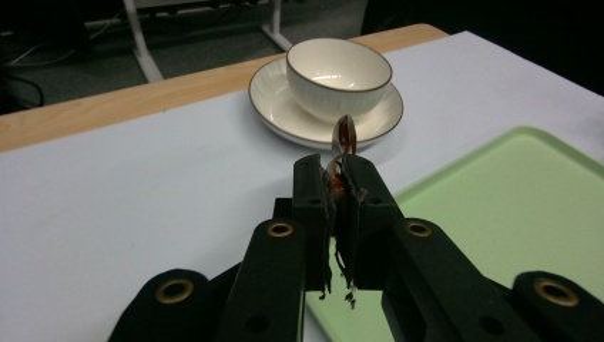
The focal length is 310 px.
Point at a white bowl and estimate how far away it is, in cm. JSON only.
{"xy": [338, 71], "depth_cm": 37.4}
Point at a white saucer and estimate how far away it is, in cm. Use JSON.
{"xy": [289, 121], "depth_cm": 35.7}
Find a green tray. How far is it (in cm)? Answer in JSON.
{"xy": [512, 201], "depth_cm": 31.3}
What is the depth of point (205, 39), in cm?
173.8
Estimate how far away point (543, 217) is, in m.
0.30
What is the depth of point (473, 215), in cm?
29.5
